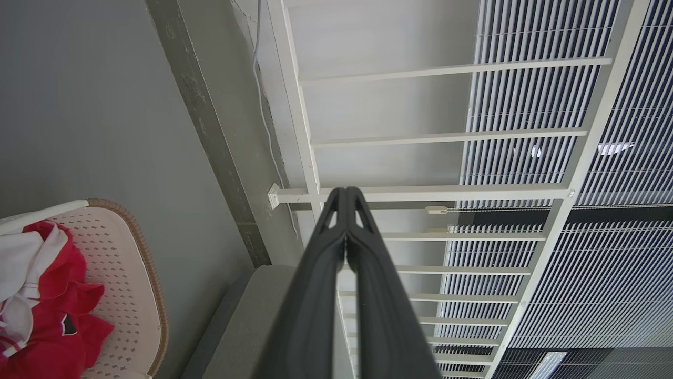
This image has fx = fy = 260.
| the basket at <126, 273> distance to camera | 14.5in. |
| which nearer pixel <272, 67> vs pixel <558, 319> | Pixel <272, 67>. |
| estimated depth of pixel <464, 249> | 41.2in. |
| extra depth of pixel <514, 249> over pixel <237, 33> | 10.8in. |
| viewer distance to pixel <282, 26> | 24.7in. |
